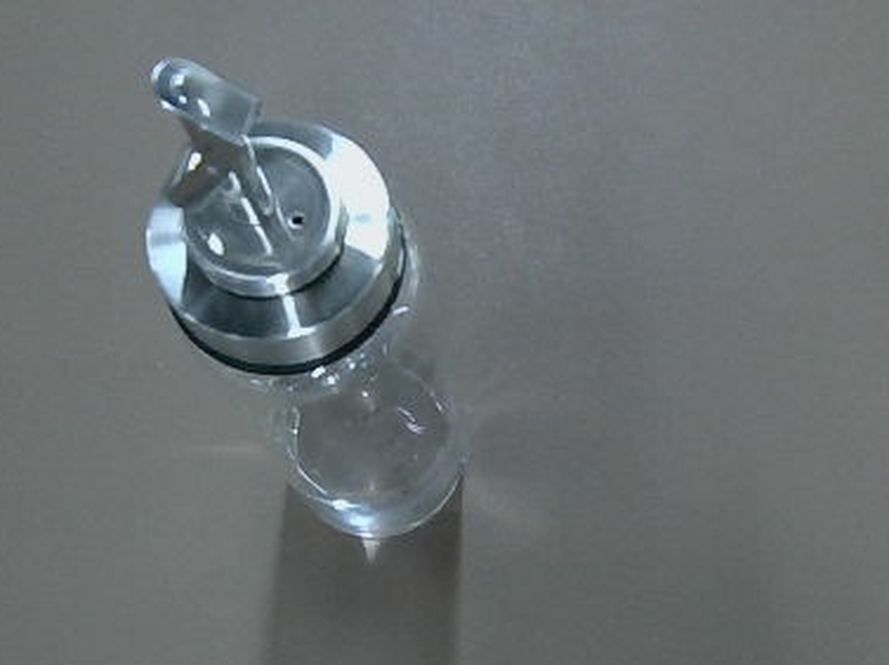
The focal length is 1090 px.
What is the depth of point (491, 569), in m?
0.37
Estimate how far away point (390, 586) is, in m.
0.37
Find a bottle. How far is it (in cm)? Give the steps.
Pixel: (279, 246)
Edges: (194, 341), (407, 235)
Size in pixels = √((407 − 194)² + (341 − 235)²) = 238 px
Real size ≈ 5.0 cm
Distance = focal length × real size ÷ size in pixels = 1090 × 5.0 ÷ 238 = 22.9 cm
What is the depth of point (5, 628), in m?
0.37
